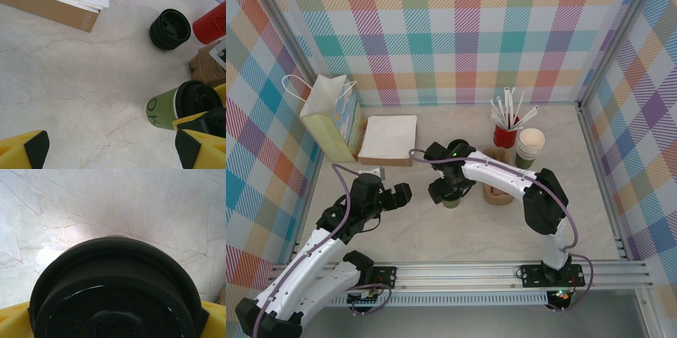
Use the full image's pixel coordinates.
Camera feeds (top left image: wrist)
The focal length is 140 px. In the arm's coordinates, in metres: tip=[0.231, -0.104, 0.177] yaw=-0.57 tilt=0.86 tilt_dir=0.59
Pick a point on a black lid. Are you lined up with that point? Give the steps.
Black lid: pixel (198, 100)
Going straight down, the gripper lands at: (71, 132)
Gap right in the image ≈ 0.153 m
Gap up in the image ≈ 0.043 m
Image right, in the arm's axes = (cos(yaw), sin(yaw)) = (cos(-0.57), sin(-0.57)) = (0.842, -0.540)
Image up, in the arm's axes = (-sin(yaw), cos(yaw)) = (0.540, 0.842)
Move = gap right × image right + gap up × image up = 0.153 × (0.842, -0.540) + 0.043 × (0.540, 0.842) = (0.152, -0.046) m
Goal = tip + move = (0.231, -0.104) + (0.152, -0.046) = (0.383, -0.150) m
Length of the move = √(0.152² + (-0.046)²) = 0.159 m
Lined up (within 0.02 m)? 0.159 ≥ 0.02, so no
